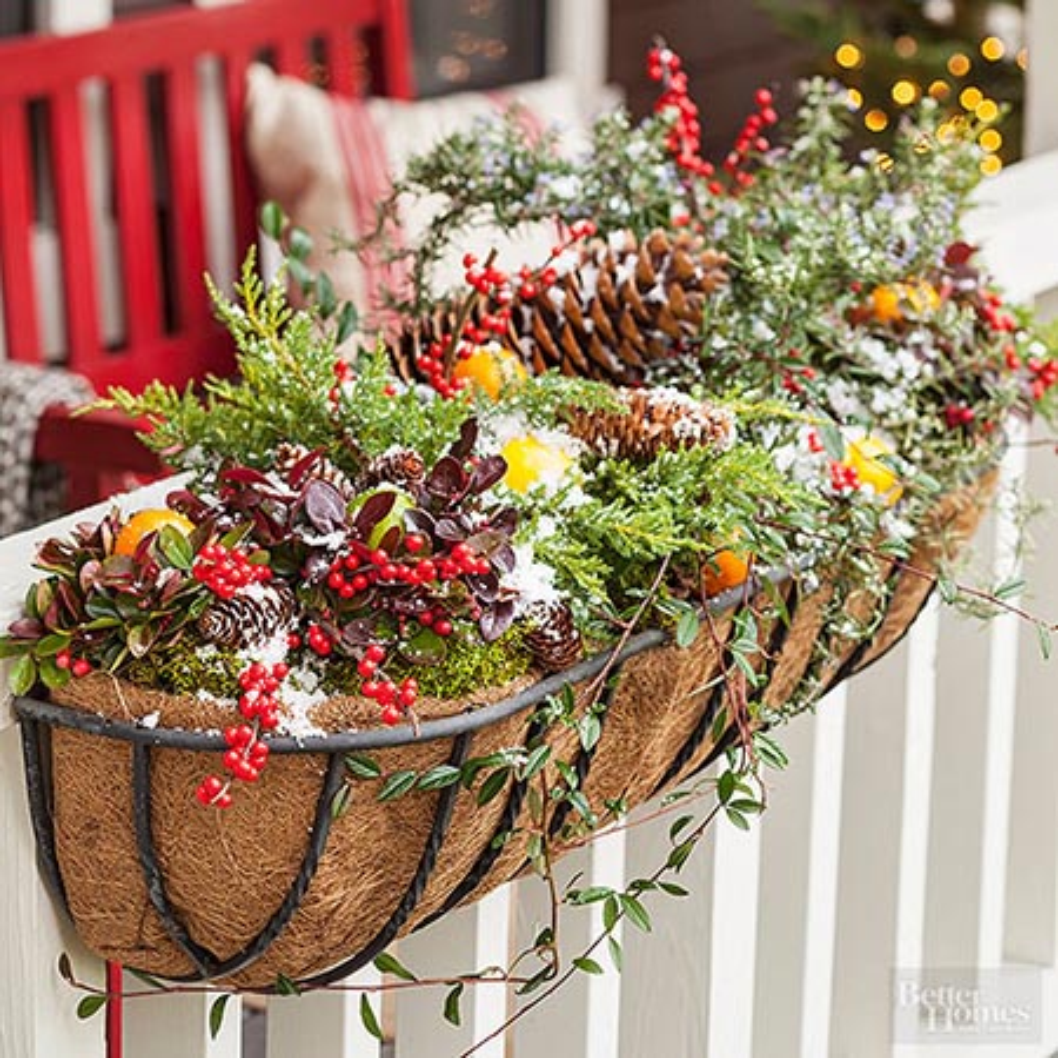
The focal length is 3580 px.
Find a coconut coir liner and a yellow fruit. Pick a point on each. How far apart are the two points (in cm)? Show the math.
Coconut coir liner: pixel (370, 828), depth ≈ 210.2 cm
Yellow fruit: pixel (149, 527), depth ≈ 208.2 cm
Offset in the image plane ≈ 21.8 cm
Depth offset = 210.2 − 208.2 = 2.0 cm
Straight-line distance = √(offset in the image plane² + depth offset²) = √(21.8² + 2.0²) = 21.9 cm
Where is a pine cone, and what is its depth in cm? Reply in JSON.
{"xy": [605, 311], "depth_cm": 249.4}
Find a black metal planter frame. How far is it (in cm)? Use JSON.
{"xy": [332, 779], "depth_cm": 205.3}
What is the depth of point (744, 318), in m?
2.515
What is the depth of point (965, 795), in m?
3.064
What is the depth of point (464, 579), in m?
2.065
